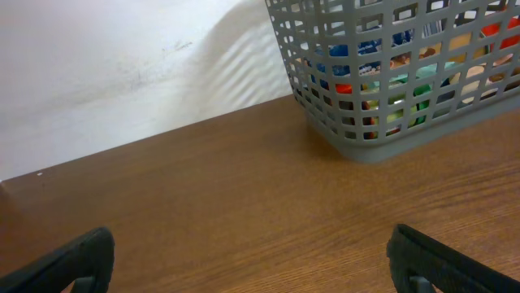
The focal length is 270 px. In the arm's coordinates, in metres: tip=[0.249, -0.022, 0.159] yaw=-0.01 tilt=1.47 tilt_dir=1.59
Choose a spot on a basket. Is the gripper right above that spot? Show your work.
Basket: pixel (403, 65)
Where the gripper would land: below the image
Offset right in the image ~ 0.147 m
Offset up in the image ~ 0.217 m
Image right, in the arm's axes = (cos(yaw), sin(yaw)) = (cos(-0.01), sin(-0.01)) = (1.000, -0.010)
Image up, in the arm's axes = (-sin(yaw), cos(yaw)) = (0.010, 1.000)
Move = offset right * image right + offset up * image up = 0.147 * (1.000, -0.010) + 0.217 * (0.010, 1.000) = (0.149, 0.216) m
Target = tip + move = (0.249, -0.022) + (0.149, 0.216) = (0.398, 0.194) m
Distance to move = sqrt(0.149**2 + 0.216**2) = 0.262 m
Lined up (within 0.02 m)? 0.262 >= 0.02, so no
